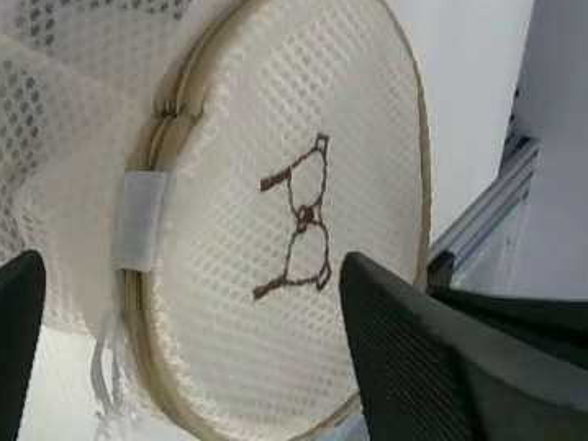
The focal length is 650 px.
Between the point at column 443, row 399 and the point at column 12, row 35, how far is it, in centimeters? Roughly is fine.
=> 16 centimetres.
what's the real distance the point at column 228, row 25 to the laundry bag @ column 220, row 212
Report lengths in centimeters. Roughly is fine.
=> 5 centimetres.
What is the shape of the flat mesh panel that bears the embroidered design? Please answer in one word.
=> Round
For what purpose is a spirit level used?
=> A spirit level is used to check whether a surface is perfectly horizontal or vertical.
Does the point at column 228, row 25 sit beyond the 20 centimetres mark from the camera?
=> No.
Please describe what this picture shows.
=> The picture shows a white mesh laundry bag with a brown zipper and a brown embroidered bra design, seen between the dark fingers of a gripper.
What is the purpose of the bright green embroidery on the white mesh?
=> The embroidery on the white mesh is brown, not bright green, and it depicts a bra.
